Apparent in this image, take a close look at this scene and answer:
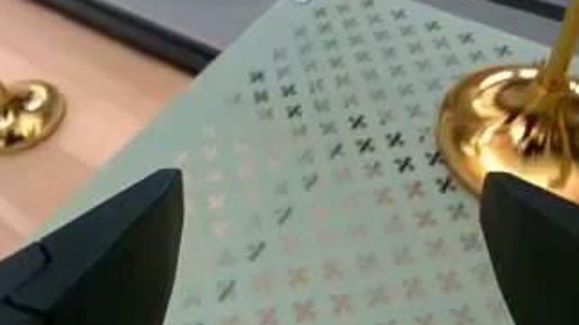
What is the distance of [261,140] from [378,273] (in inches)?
2.67

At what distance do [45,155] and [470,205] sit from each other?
0.309 m

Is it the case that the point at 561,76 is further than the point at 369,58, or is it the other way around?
the point at 369,58

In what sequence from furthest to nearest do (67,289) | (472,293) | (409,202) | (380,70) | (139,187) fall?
(380,70) → (409,202) → (472,293) → (139,187) → (67,289)

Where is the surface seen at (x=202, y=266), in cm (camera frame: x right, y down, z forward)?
(-2.8, 3.3, 19.4)

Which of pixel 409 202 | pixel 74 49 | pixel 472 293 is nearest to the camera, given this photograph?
pixel 472 293

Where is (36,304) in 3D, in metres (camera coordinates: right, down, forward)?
(-0.026, 0.014, 0.061)

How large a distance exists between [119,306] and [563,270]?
0.061 meters

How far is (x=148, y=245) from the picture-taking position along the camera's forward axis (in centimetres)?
8.7

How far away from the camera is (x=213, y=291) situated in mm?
188

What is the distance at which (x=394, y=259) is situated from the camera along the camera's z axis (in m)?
0.190

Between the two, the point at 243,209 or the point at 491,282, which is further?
the point at 243,209

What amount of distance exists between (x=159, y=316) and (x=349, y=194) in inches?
4.68

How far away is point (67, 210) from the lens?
0.211m

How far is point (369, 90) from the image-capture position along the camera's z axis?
0.234 meters

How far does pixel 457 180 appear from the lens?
0.205 metres

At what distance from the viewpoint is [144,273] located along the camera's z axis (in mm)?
86

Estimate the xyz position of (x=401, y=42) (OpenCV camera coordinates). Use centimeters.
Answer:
(4.9, -5.2, 24.8)

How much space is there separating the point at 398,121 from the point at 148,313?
0.152 metres

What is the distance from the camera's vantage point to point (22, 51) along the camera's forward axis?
1.547 ft

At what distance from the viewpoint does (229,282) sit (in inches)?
7.46

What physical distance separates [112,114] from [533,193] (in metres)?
0.371

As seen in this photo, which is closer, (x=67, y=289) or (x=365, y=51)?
(x=67, y=289)
